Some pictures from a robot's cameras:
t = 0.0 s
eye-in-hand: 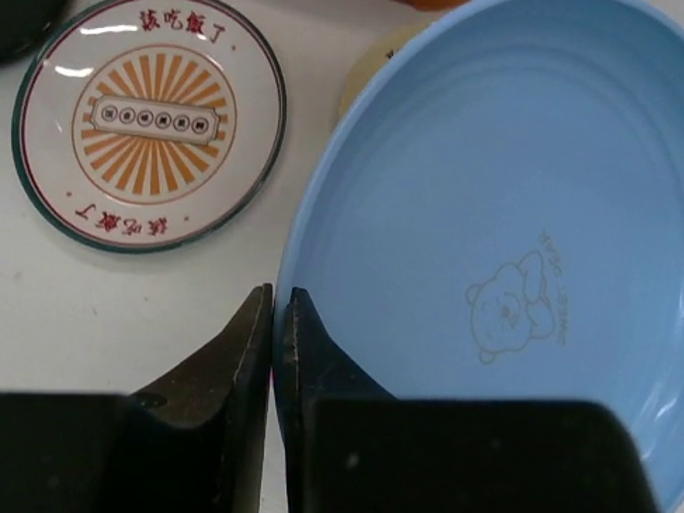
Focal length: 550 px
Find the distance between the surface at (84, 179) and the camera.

39.0 centimetres

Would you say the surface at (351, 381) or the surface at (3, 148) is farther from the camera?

The surface at (3, 148)

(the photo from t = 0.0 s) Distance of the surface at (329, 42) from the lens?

40.5 centimetres

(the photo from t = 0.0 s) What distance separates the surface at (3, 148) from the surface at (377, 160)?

37.0 centimetres

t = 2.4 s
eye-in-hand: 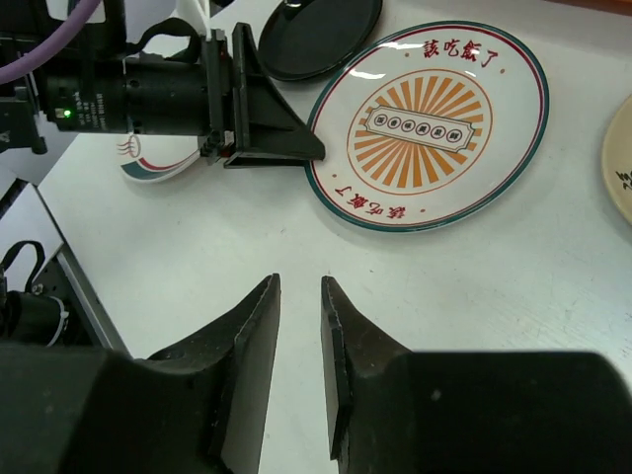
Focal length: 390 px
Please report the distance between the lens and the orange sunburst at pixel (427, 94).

34.3 centimetres

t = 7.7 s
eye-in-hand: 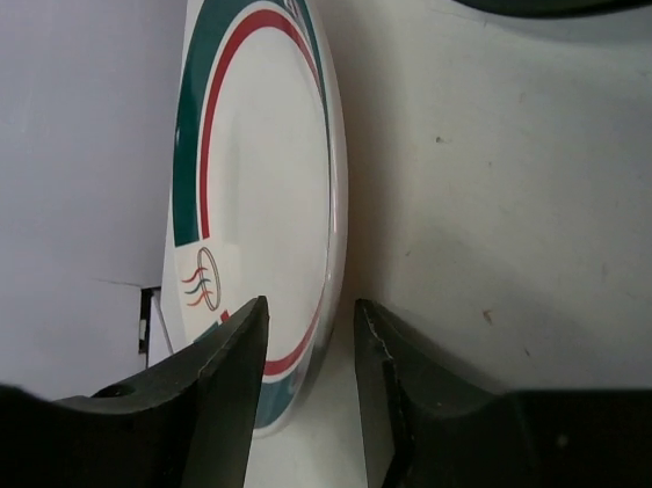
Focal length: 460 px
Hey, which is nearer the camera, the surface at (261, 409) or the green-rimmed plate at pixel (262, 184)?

The surface at (261, 409)

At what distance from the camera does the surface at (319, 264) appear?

16.1 centimetres

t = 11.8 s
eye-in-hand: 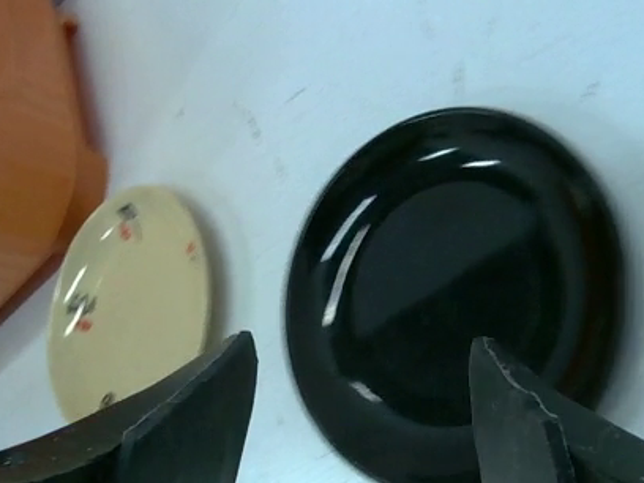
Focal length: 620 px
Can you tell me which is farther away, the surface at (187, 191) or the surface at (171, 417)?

The surface at (187, 191)

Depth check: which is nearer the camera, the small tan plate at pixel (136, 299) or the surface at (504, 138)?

The surface at (504, 138)

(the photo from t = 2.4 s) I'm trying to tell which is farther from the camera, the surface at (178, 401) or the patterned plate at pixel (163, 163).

The patterned plate at pixel (163, 163)

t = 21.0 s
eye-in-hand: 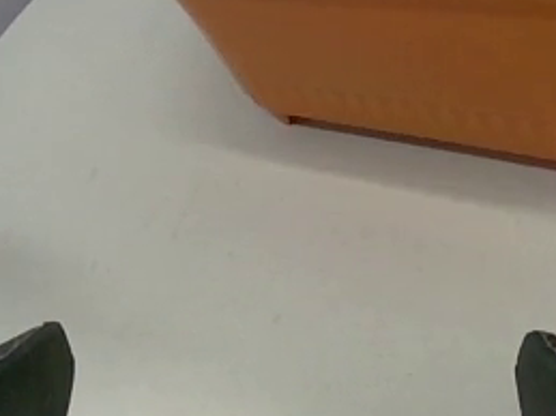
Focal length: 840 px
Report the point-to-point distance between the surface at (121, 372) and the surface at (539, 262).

27.0 centimetres

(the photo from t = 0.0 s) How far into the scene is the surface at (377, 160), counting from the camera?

14.7 centimetres

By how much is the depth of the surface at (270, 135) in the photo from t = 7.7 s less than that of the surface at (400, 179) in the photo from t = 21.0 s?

34.7 centimetres

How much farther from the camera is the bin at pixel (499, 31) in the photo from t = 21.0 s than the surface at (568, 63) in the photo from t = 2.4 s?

10.4 centimetres

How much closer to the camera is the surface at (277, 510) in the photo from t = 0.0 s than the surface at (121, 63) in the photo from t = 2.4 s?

20.7 centimetres

